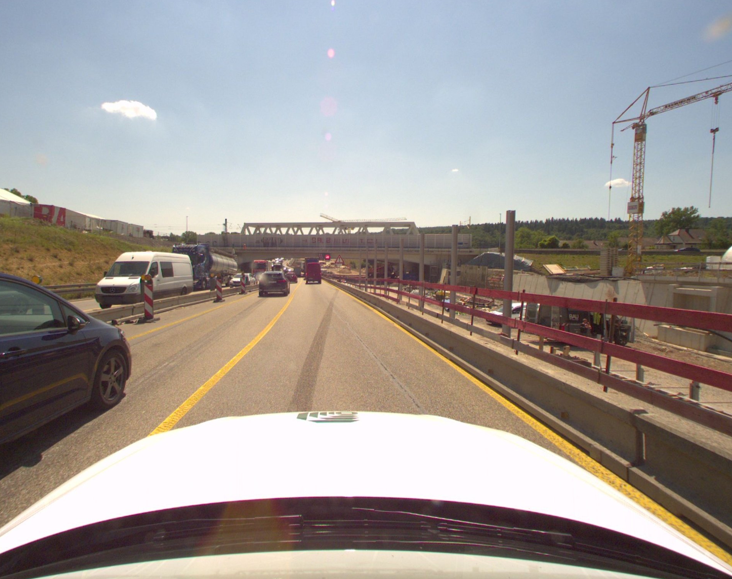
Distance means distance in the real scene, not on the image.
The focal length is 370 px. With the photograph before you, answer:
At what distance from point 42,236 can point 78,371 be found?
1406 inches

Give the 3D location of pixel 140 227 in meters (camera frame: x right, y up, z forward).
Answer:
(-46.82, 12.51, 71.30)

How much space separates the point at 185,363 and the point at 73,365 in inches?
107

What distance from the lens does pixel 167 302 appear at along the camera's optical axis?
1448cm

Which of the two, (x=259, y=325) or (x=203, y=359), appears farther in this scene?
(x=259, y=325)

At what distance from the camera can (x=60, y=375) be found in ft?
10.4

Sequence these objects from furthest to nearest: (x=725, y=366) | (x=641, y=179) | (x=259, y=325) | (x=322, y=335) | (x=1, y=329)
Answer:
(x=641, y=179) → (x=725, y=366) → (x=259, y=325) → (x=322, y=335) → (x=1, y=329)

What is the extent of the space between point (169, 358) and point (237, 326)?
3.96 metres

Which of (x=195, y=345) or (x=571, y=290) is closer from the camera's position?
(x=195, y=345)

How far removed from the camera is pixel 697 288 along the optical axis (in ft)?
97.9

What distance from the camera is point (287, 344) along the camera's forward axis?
7856 mm

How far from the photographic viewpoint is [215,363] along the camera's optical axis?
5.98 meters

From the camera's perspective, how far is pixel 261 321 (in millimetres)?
11376

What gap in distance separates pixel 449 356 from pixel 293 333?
164 inches

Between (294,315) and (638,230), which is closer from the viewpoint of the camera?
(294,315)

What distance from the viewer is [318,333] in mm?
9189

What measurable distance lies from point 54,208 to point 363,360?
5081cm

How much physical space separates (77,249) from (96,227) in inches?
1034

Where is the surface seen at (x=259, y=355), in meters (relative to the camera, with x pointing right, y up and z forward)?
(-1.99, -1.19, 6.69)

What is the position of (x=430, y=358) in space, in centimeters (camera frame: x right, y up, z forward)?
(105, -116, 663)

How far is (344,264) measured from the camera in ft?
139

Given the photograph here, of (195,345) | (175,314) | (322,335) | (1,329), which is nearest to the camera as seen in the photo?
(1,329)

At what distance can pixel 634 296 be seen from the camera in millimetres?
35467
